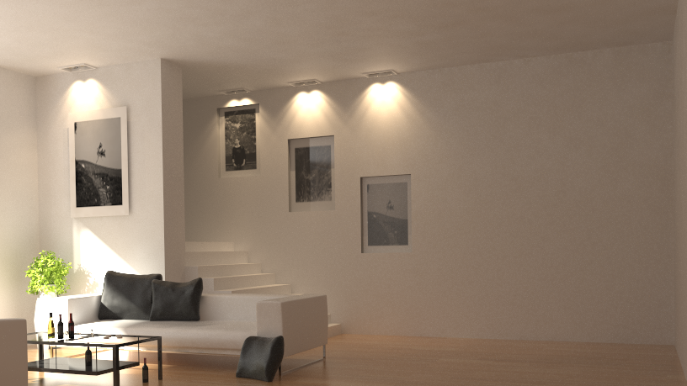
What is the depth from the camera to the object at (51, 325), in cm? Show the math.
Edge pixels: (51, 312), (51, 338)
True span parallel to the image plane ~ 25.9 cm
Apparent span = 338 - 312 = 26 px
Focal length ~ 750 px
Distance = focal length * true span / apparent span = 750 * 25.9 / 26 = 747.1 cm
